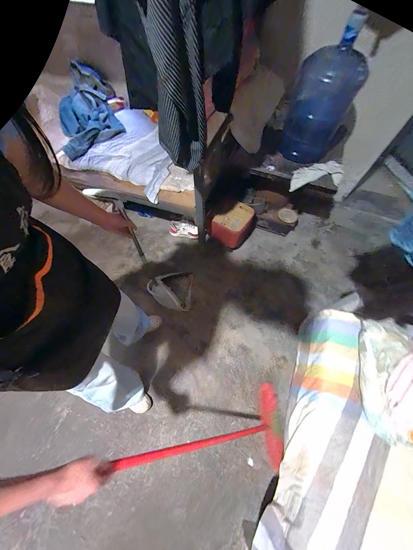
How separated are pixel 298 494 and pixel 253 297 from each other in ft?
2.960

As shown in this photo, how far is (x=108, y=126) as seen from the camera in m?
1.372

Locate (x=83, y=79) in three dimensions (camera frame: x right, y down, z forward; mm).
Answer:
(-831, -1327, 1340)

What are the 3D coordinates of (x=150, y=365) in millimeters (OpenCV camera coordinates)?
(-324, 525, 1154)

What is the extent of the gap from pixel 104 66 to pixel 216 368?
206.7 centimetres

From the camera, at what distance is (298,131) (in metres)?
1.241

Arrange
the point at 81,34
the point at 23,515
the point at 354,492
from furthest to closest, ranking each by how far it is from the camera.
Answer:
the point at 81,34
the point at 23,515
the point at 354,492

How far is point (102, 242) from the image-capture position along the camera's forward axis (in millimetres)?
1405

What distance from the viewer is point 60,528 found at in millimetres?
867

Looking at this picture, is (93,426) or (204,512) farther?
(93,426)

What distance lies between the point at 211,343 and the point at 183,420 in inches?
16.31

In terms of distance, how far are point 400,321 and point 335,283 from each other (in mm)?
670

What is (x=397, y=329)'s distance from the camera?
677 mm

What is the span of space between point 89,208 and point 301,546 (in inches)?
43.18

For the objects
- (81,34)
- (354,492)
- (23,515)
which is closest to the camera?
(354,492)

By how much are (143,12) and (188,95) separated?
162 millimetres

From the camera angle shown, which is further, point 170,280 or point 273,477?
point 170,280

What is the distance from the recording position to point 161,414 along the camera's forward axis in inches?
41.56

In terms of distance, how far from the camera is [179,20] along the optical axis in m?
0.416

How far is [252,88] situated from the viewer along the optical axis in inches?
37.09

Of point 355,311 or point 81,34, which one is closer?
point 355,311

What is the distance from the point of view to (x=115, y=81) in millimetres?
1352

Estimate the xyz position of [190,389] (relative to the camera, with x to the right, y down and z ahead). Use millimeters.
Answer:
(-92, 640, 1109)
